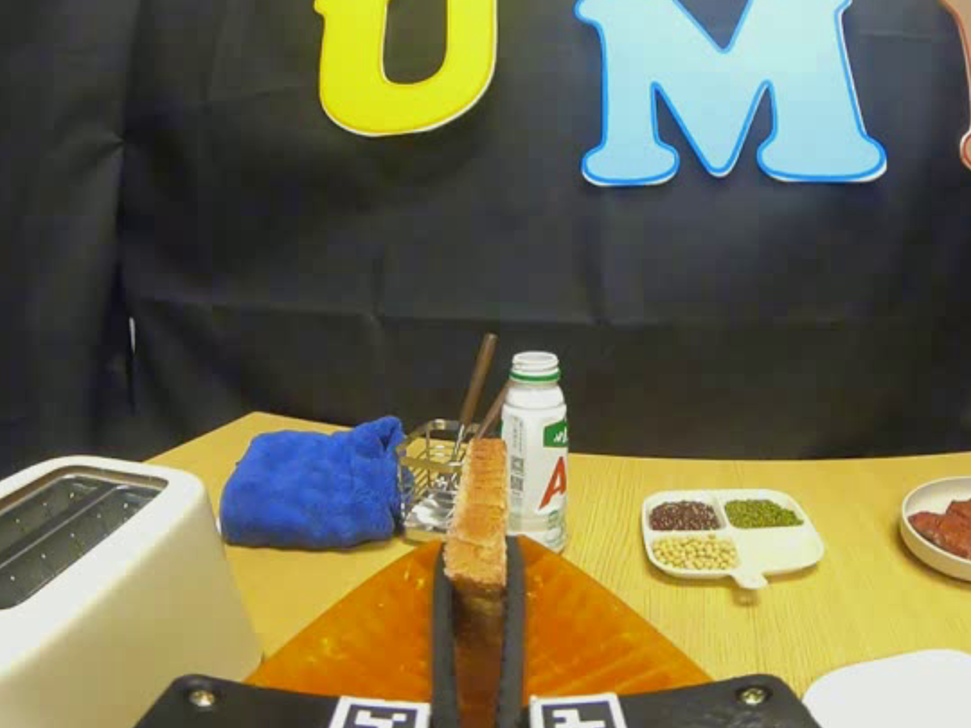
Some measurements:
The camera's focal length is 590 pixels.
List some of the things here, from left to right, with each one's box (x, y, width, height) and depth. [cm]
1. blue cloth: [219, 415, 184, 135], 46.4 cm
2. wire mesh holder: [396, 419, 73, 115], 49.6 cm
3. white bottle: [500, 351, 68, 201], 43.3 cm
4. white divided tray: [640, 489, 184, 101], 42.2 cm

